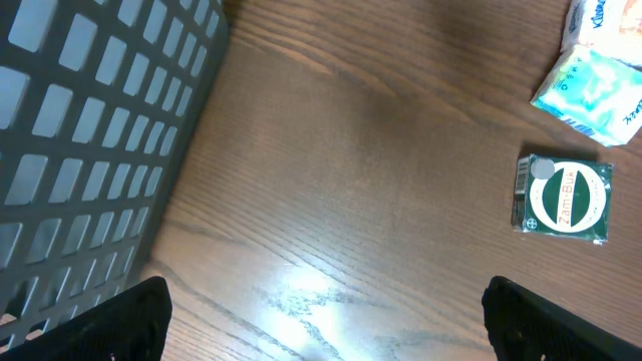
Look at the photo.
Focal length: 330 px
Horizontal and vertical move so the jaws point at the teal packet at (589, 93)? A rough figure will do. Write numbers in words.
right: eight inches, then up: one inch
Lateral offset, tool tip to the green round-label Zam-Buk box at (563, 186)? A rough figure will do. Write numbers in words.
right: eight inches
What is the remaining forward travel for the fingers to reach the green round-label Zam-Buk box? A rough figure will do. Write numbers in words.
six inches
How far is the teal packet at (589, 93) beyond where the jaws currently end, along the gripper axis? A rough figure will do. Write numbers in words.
seven inches
